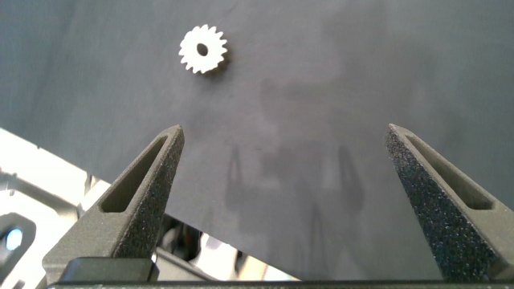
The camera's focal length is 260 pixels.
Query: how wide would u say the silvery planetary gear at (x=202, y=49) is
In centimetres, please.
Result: I'd put it at 4.2 cm.
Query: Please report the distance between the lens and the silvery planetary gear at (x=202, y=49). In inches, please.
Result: That's 9.8 in.
